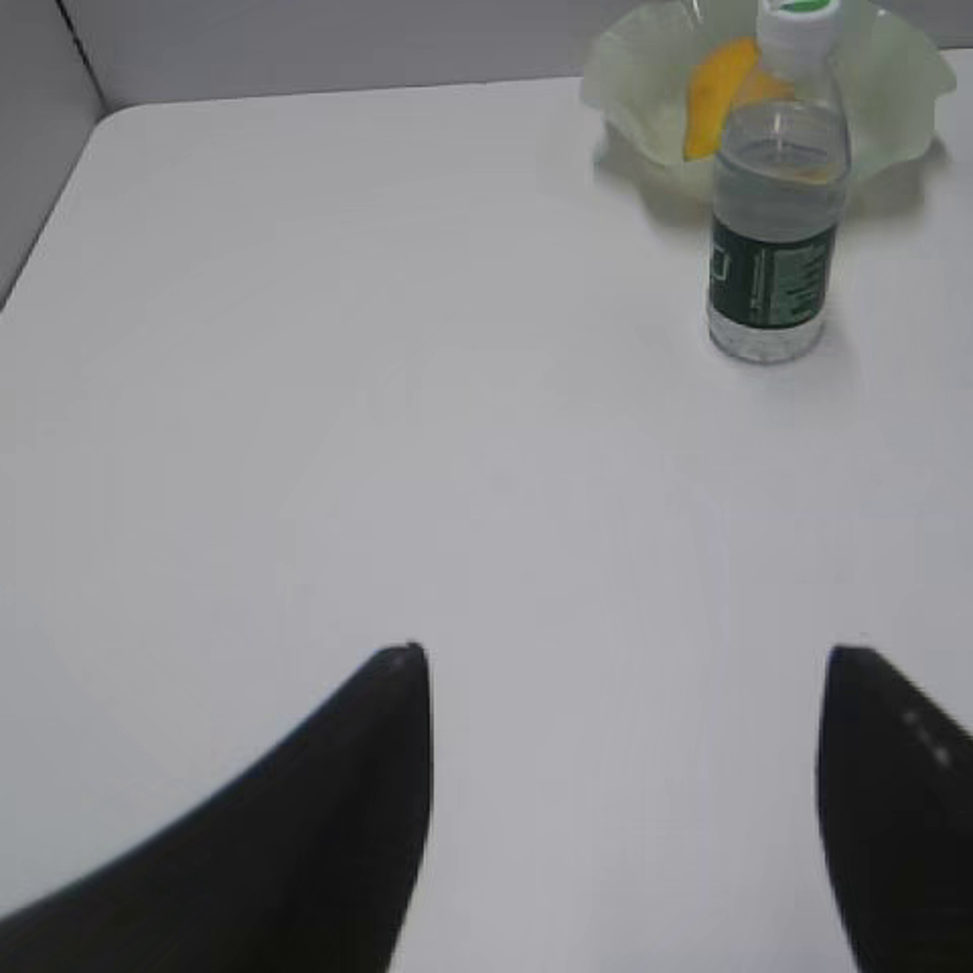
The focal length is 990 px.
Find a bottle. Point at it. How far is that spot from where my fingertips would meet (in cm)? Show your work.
Where the fingertips would meet: pixel (619, 713), depth ~ 12.0 cm
Bottle: pixel (783, 163), depth ~ 41.8 cm
Ahead = object depth - fingertip depth = 41.8 - 12.0 = 29.8 cm
Right of the fingertips ~ 7.4 cm
Down from the fingertips ~ -15.2 cm
Total distance = sqrt(ahead**2 + right**2 + down**2) = sqrt(29.8**2 + 7.4**2 + (-15.2)**2) = 34.3 cm
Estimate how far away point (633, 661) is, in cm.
38.7
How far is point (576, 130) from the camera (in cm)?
64.1
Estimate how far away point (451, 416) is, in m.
0.477
